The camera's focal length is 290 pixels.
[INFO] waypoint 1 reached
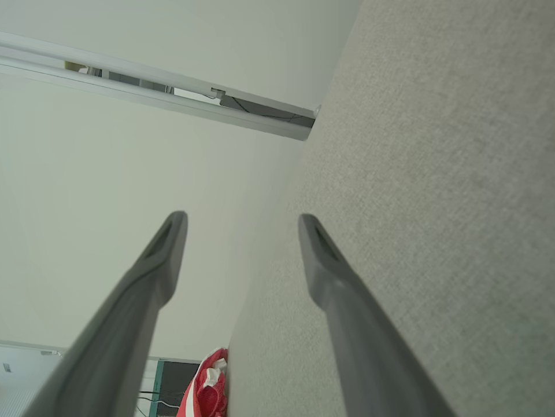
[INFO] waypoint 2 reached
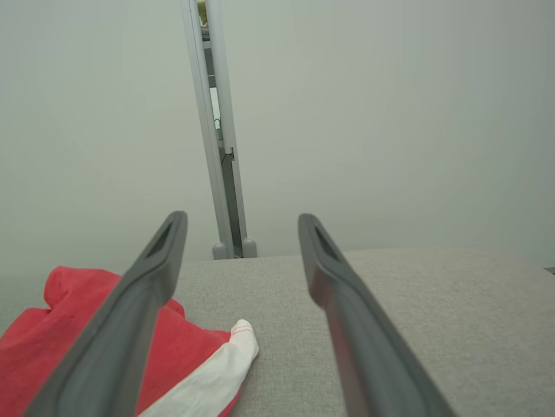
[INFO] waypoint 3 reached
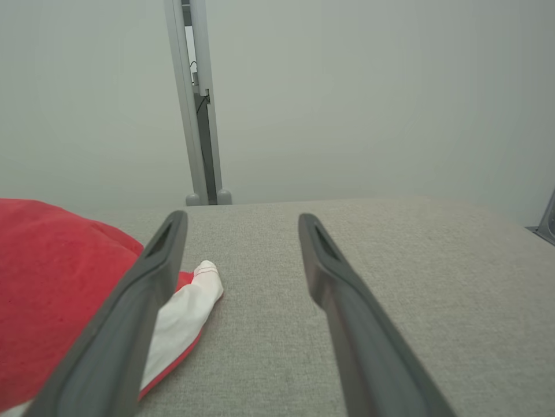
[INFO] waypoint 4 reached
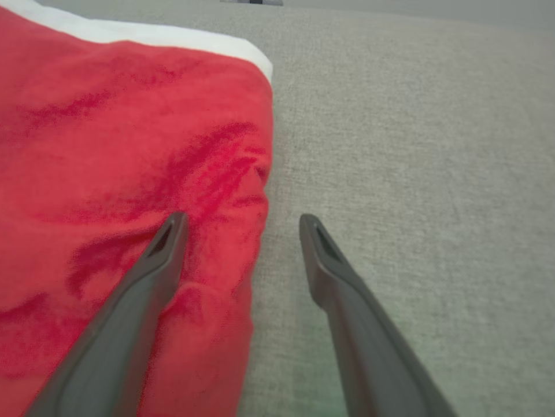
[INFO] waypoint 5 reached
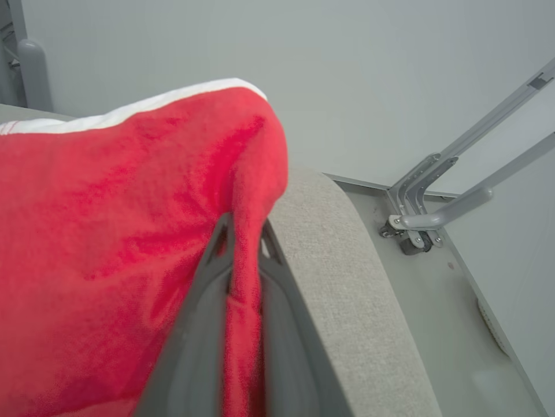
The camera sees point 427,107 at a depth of 70.4cm.
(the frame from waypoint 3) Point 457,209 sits 42.0cm from the camera.
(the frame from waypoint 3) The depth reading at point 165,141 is 67.7cm.
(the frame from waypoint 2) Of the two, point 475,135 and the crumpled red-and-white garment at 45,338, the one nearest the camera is the crumpled red-and-white garment at 45,338.
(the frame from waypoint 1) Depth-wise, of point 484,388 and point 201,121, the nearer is point 484,388.
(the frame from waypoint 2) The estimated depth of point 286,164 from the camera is 74.0cm.
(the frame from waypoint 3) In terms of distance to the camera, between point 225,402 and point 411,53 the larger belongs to point 411,53.
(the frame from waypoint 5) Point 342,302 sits 23.0cm from the camera.
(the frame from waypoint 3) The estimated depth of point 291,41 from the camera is 62.0cm.
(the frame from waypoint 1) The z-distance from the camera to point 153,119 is 65.0cm.
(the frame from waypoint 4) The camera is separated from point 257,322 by 10.0cm.
